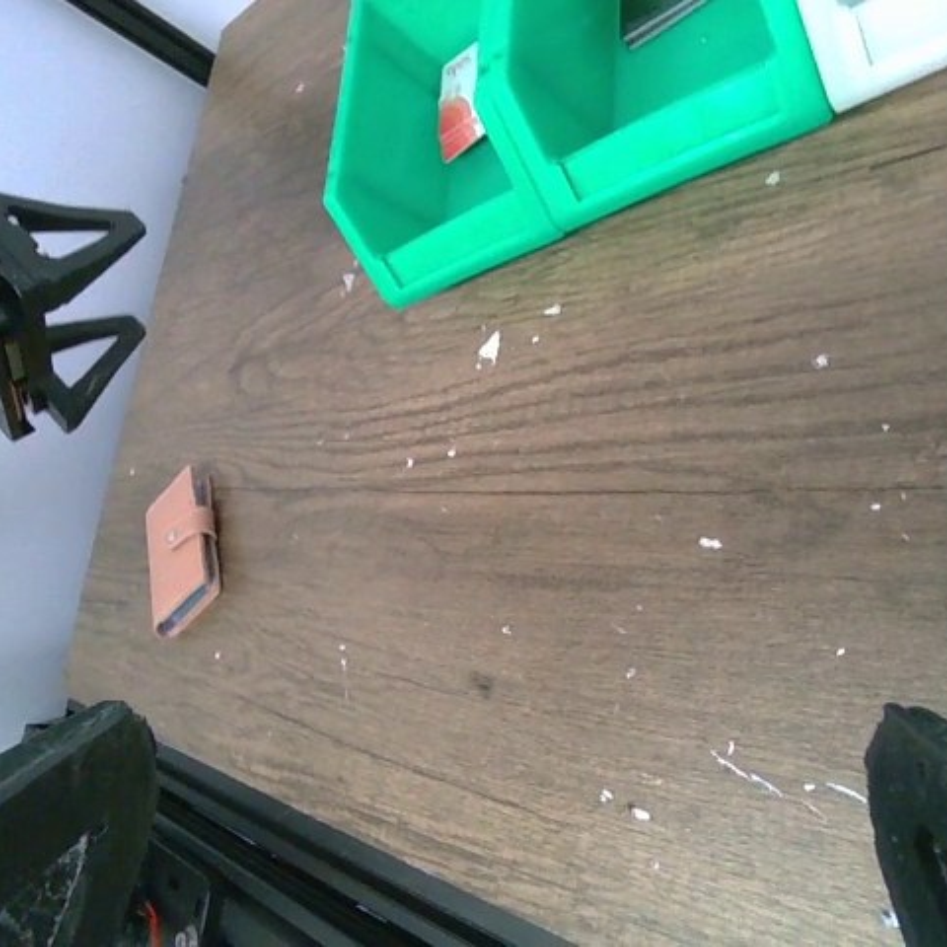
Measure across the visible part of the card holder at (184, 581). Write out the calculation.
Real size ~ 11.5 cm
Edges: (178, 475), (187, 624)
Size in pixels = sqrt((187 - 178)**2 + (624 - 475)**2) = 149 px
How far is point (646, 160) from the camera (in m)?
0.32
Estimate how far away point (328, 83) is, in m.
0.62
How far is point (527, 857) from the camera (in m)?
0.32
